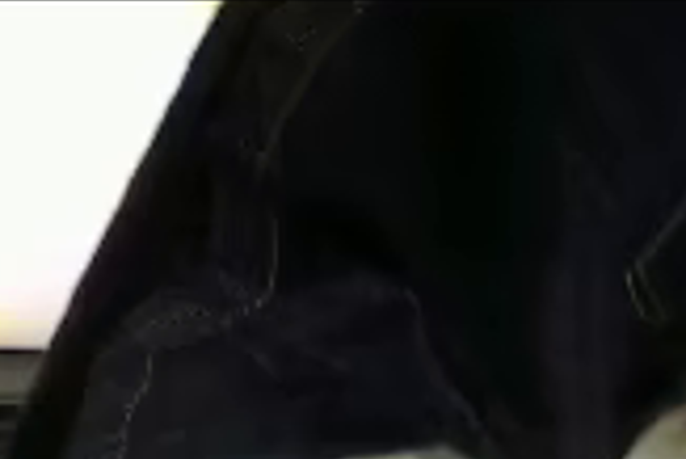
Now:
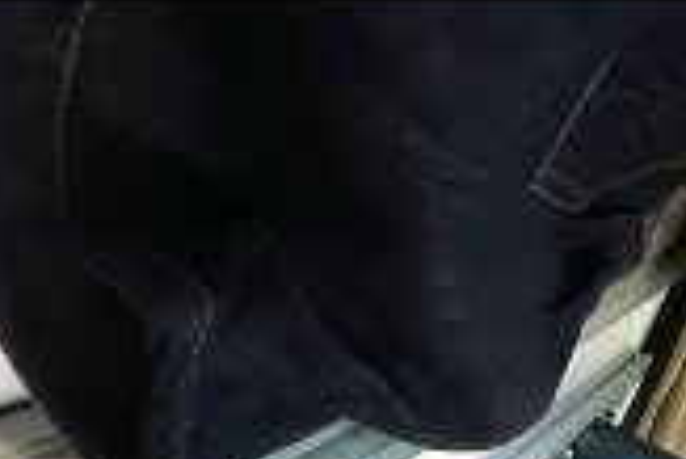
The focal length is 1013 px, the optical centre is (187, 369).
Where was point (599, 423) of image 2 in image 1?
out of view
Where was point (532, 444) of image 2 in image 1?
out of view
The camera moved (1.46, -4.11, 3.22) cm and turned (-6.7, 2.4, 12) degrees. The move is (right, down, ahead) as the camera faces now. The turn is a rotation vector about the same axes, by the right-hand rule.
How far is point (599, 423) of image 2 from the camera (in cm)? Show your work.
Same point in image 1: out of view, so can't triangulate
Estimated depth ≈ 63.9 cm
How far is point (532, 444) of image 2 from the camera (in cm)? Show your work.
Same point in image 1: out of view, so can't triangulate
Estimated depth ≈ 57.2 cm
